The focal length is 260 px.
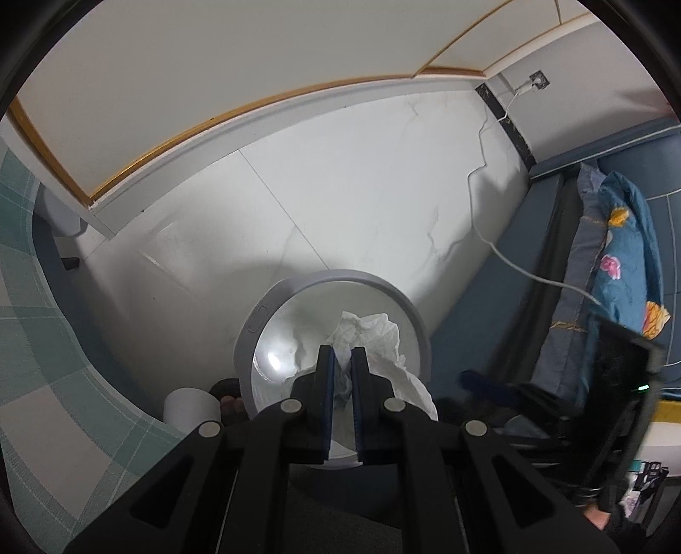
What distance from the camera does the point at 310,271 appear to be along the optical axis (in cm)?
49.3

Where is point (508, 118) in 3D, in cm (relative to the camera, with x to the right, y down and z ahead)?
(84.2, -85.6, 89.5)

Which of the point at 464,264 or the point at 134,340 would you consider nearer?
the point at 134,340

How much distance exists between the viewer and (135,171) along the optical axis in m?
0.252

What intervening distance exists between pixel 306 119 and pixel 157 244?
41.3 centimetres

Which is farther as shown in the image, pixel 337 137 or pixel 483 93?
pixel 483 93

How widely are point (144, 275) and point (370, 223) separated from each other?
0.462 m

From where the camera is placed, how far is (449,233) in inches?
26.00

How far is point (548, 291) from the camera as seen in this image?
364 millimetres

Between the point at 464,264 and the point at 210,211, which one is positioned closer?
the point at 210,211

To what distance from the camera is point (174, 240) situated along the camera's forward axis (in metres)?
0.387

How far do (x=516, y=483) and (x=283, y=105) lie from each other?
52.2cm

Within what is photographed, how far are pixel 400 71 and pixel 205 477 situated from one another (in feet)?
2.435

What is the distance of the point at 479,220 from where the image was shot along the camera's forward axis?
734 mm

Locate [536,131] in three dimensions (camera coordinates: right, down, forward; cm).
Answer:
(96.4, -77.8, 82.6)

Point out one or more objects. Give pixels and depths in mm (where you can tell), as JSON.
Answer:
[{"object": "white roll", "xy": [192, 405], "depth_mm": 242}, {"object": "white cable", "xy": [514, 266]}, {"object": "round grey-rimmed trash bin", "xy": [273, 303], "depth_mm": 215}, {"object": "crumpled white tissue", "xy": [375, 337]}, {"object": "patterned quilt", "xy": [617, 239]}, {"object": "teal checked cloth", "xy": [30, 341]}]

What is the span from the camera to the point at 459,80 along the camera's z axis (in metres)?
0.695

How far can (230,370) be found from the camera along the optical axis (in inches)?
16.35
